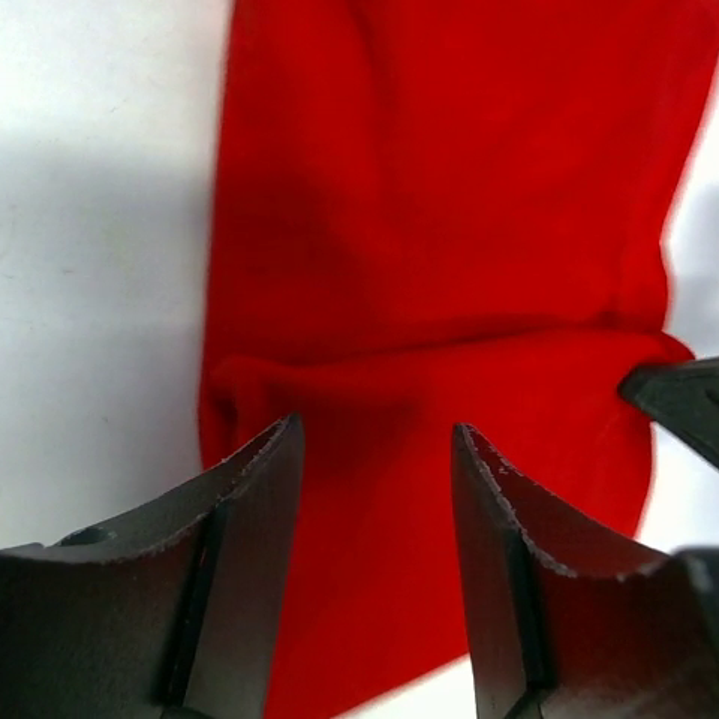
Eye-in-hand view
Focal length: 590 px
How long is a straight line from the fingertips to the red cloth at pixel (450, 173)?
About 9.6 centimeters.

